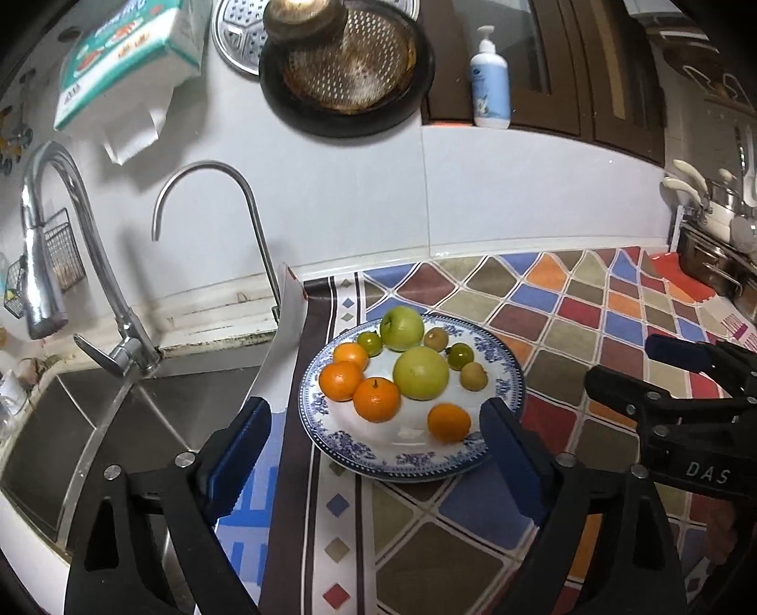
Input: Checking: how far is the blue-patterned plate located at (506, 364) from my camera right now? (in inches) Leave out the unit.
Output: 10.7
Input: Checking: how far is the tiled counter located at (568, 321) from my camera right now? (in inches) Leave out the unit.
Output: 13.1
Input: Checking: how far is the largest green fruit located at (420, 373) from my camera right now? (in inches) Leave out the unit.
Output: 9.6
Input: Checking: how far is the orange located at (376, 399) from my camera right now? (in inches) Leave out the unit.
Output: 9.1
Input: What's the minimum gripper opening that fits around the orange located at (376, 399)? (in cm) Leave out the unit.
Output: 4.0
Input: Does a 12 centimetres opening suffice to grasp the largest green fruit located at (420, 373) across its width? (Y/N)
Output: Y
